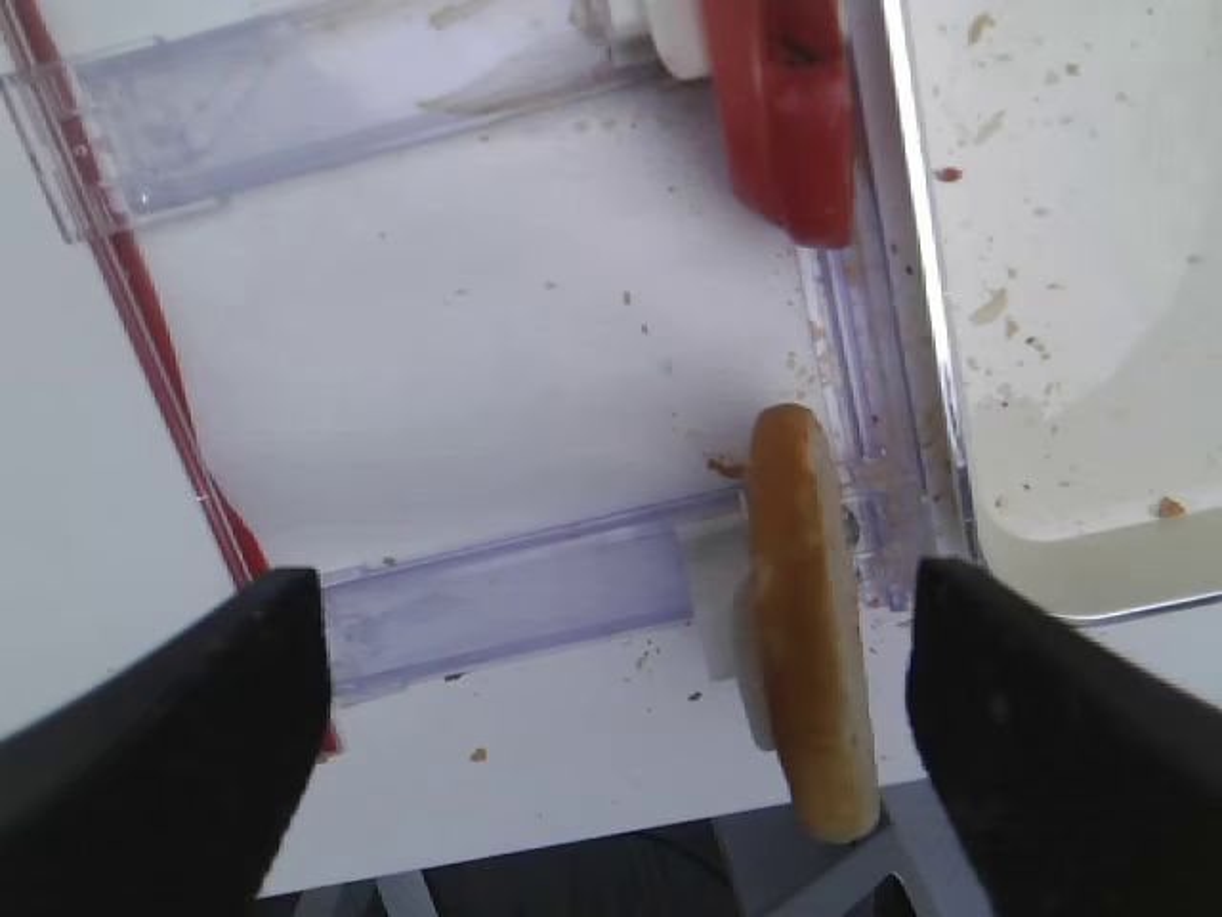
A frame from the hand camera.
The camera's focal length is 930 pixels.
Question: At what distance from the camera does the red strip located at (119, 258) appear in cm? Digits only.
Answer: 22.9

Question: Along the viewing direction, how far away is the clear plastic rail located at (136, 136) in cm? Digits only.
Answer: 22.0

